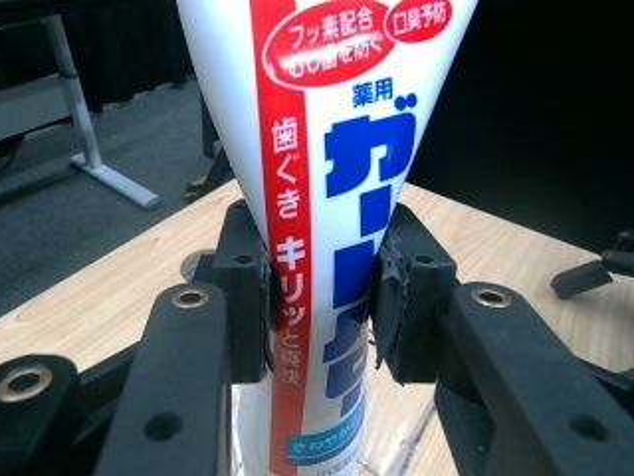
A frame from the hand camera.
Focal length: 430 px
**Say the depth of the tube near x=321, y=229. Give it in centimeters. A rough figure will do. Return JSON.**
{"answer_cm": 8}

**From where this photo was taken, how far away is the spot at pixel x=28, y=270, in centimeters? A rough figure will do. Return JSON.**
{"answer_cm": 124}

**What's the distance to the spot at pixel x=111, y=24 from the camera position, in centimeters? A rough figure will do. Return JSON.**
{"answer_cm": 199}

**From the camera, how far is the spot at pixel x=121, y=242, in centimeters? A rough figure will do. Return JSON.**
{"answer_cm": 138}

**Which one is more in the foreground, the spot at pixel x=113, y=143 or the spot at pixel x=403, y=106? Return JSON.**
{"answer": "spot at pixel x=403, y=106"}

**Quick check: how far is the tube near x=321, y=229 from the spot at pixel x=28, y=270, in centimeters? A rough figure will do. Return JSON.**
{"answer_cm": 146}

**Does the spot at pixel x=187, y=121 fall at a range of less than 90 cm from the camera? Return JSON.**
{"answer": false}

